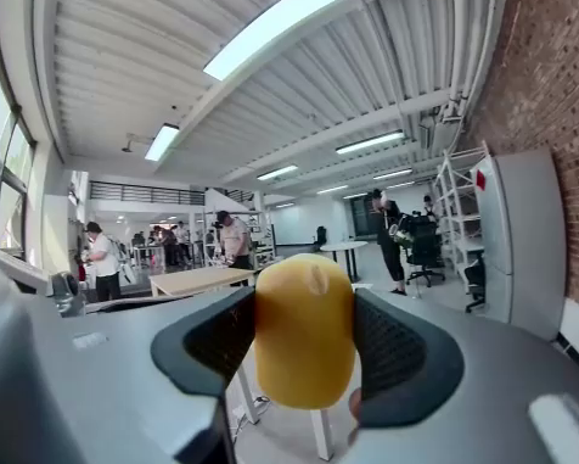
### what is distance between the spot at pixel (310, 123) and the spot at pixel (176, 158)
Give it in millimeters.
2638

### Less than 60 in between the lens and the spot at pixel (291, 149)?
No

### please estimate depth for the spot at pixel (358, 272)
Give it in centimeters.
369.2

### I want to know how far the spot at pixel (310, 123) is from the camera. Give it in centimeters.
243.8

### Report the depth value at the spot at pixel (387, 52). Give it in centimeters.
109.2

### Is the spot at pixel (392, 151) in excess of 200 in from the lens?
No

